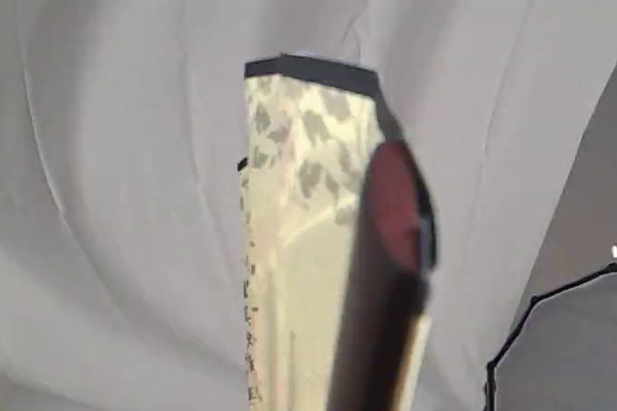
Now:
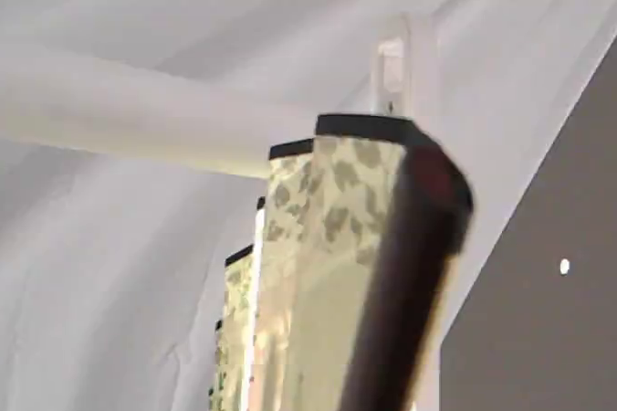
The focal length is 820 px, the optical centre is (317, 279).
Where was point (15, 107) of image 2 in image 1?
out of view
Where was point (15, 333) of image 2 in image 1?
[184, 27]
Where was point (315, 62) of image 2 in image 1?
out of view
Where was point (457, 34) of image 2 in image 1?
out of view
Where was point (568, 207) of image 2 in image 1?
out of view
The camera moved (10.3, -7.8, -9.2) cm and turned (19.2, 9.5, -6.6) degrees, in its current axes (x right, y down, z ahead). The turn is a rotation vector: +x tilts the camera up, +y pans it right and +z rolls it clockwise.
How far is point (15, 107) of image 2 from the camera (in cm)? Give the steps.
Match in image 1: out of view, so can't triangulate
Estimated depth ≈ 22.3 cm
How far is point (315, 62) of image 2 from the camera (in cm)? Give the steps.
Match in image 1: out of view, so can't triangulate
Estimated depth ≈ 123.8 cm
